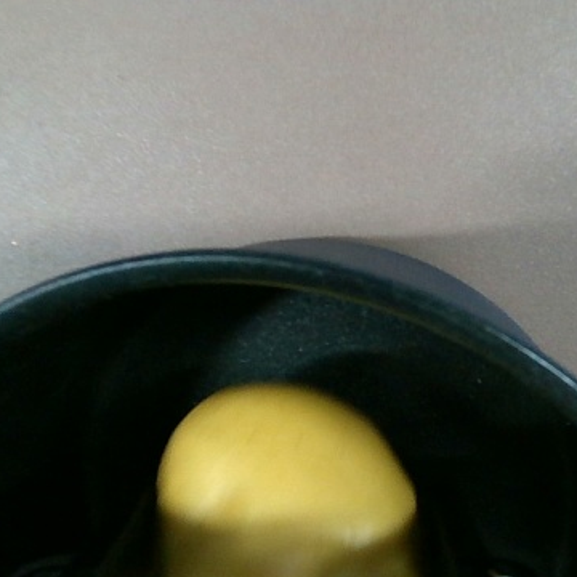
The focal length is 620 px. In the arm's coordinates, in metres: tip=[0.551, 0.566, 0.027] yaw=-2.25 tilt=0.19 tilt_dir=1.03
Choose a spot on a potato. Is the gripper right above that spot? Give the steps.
Potato: pixel (286, 529)
Going straight down, the gripper lands at: (291, 508)
Error right in the picture: about 0.008 m
Error up in the picture: about 0.017 m, after correcting for the viewing angle (in raw pixels, the point is below the landing spot)
Picture right, in the arm's axes = (cos(yaw), sin(yaw)) = (cos(-2.25), sin(-2.25)) = (-0.628, -0.778)
Picture up, in the arm's axes = (-sin(yaw), cos(yaw)) = (0.778, -0.628)
Move = error right * picture right + error up * picture up = 0.008 * (-0.628, -0.778) + 0.017 * (0.778, -0.628) = (0.008, -0.017) m
Target = tip + move = (0.551, 0.566) + (0.008, -0.017) = (0.559, 0.549) m
Distance to move = sqrt(0.008^2 + (-0.017)^2) = 0.019 m
Lined up (within 0.02 m)? 0.019 < 0.02, so yes
